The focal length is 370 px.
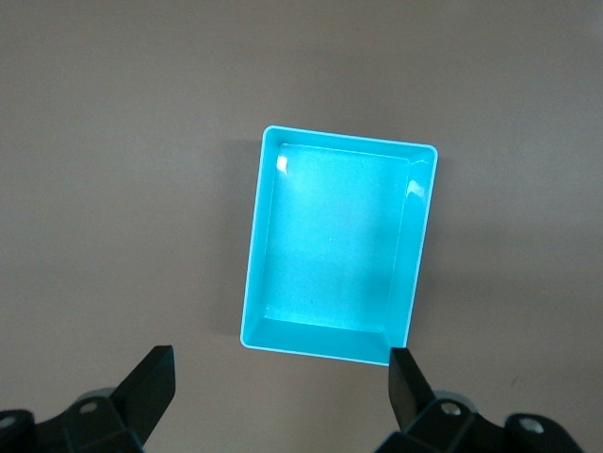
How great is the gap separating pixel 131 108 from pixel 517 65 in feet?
2.068

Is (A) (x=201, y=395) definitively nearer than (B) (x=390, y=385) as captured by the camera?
No

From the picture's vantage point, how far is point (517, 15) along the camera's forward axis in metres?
0.571

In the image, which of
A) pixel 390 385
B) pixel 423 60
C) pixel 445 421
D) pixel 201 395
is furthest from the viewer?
pixel 201 395

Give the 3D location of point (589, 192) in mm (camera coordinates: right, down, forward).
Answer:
(471, -64, 599)

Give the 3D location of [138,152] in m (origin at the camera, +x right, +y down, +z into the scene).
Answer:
(-0.276, -0.130, 0.607)

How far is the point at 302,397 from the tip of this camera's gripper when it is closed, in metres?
0.539

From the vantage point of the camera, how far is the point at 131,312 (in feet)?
2.094

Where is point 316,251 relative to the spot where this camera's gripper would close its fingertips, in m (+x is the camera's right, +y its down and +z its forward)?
(0.030, -0.027, 0.455)

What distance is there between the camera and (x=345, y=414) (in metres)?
0.651

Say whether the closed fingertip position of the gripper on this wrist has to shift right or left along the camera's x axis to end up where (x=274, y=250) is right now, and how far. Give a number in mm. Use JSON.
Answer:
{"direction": "left", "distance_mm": 40}

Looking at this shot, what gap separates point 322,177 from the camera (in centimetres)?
60.6

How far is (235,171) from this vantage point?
0.607 meters

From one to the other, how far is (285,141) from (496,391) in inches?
22.31

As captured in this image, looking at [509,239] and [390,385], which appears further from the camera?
[509,239]

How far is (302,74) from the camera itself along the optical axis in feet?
1.927

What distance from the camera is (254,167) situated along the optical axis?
60.6 centimetres

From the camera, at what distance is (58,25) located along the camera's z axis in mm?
587

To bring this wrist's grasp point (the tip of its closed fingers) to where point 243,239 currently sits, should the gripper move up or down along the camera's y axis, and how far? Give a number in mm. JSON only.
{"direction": "up", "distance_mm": 48}

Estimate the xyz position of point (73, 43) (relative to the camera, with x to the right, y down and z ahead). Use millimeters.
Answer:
(-375, -304, 589)

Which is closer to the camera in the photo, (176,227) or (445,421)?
(445,421)

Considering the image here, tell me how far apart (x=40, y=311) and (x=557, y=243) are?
0.901 meters

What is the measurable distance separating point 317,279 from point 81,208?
1.385 ft

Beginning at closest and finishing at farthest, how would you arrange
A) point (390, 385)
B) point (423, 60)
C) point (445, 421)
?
1. point (445, 421)
2. point (390, 385)
3. point (423, 60)

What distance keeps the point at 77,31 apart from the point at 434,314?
0.755 m

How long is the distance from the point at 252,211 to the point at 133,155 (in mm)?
220

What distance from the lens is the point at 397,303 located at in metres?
0.584
